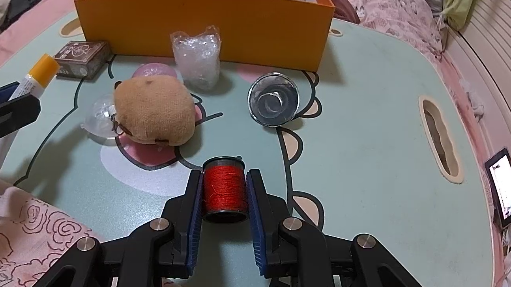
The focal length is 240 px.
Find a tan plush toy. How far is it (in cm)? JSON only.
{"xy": [155, 111], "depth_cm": 13.5}
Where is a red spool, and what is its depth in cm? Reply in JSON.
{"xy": [223, 180], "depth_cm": 10.6}
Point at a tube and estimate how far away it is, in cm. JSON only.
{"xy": [43, 72], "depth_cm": 12.4}
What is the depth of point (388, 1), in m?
0.606
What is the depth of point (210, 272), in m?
0.103
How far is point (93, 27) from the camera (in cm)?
20.9
